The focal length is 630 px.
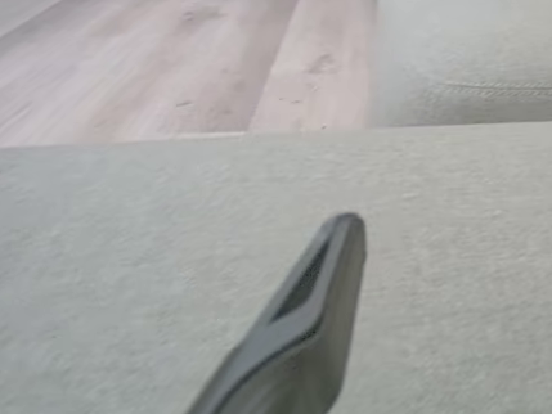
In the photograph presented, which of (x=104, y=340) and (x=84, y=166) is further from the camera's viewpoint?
(x=84, y=166)

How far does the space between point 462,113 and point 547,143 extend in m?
0.202

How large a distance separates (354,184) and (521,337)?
4.98 inches

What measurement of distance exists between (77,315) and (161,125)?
43.49 inches

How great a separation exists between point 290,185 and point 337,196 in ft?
0.089

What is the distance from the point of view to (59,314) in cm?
24.8

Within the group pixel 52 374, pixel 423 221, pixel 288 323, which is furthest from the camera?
pixel 423 221

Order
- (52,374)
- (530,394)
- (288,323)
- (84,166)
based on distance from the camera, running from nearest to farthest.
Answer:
(288,323) → (530,394) → (52,374) → (84,166)

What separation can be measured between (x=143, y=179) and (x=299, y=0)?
1.863 metres

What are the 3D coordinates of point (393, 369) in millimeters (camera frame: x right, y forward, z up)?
(35, 195, -51)

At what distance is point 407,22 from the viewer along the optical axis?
66.9 cm

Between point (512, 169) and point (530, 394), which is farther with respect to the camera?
point (512, 169)

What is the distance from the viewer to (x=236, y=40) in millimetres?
1753

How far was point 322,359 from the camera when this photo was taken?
3.26 inches

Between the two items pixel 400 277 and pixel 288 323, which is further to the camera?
pixel 400 277

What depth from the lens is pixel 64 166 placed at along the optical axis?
0.371m

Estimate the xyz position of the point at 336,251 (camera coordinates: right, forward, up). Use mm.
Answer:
(9, 94, -7)

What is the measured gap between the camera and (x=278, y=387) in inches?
2.97

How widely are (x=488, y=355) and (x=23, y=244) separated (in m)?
0.196

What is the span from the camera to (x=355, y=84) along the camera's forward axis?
1451mm

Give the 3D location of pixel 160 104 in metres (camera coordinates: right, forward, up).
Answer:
(-0.224, 1.419, 0.211)

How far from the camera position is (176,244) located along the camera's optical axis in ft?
0.903

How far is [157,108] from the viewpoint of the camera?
140.8 cm
